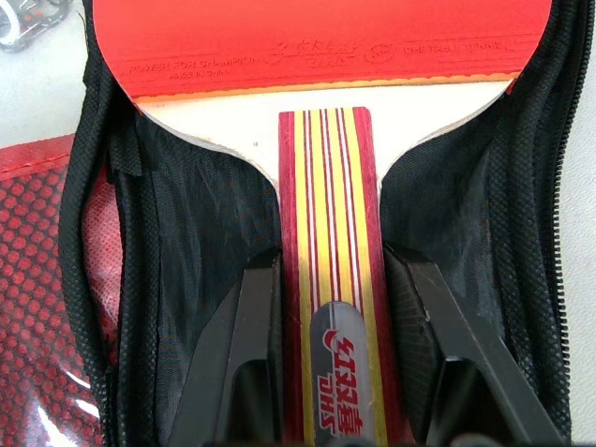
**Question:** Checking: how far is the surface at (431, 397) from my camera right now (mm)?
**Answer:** It's 63mm away.

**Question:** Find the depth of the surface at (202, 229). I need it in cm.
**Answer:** Roughly 11.9cm from the viewpoint.

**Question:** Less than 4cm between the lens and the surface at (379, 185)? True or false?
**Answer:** false

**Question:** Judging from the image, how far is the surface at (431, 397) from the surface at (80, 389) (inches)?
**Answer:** Best guess: 4.0in.

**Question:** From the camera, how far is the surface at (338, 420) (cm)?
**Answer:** The depth is 7.3cm.

